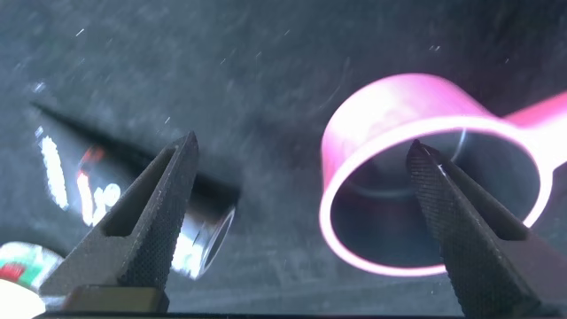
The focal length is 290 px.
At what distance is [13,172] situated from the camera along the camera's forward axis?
0.193m

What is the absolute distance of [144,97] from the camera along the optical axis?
153mm

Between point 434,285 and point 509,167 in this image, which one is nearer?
point 509,167

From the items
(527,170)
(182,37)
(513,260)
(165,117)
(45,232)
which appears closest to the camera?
(513,260)

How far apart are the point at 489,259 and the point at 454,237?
18 mm

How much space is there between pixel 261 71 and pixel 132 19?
0.205 ft

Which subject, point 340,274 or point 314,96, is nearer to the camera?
point 314,96

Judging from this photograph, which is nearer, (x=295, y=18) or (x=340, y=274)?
(x=295, y=18)

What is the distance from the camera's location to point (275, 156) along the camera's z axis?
171 millimetres

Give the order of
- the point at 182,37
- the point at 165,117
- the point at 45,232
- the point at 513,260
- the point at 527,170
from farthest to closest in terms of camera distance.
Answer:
the point at 45,232, the point at 165,117, the point at 182,37, the point at 527,170, the point at 513,260

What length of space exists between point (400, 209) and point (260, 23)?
0.131m

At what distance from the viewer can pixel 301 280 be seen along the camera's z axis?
24.9cm

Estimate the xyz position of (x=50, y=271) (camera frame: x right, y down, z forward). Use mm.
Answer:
(-193, 91, 238)

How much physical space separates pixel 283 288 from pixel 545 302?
22.1cm

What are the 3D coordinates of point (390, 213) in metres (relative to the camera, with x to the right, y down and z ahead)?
(0.065, 0.031, 0.172)

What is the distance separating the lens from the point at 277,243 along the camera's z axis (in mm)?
220

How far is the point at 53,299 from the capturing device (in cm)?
6.4

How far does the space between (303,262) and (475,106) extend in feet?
0.558

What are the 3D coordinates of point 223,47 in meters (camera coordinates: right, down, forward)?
(-0.027, -0.054, 0.134)

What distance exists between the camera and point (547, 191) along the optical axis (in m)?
0.106

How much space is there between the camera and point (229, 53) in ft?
0.444

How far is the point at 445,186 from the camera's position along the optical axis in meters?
0.099

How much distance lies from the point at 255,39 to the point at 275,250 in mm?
157
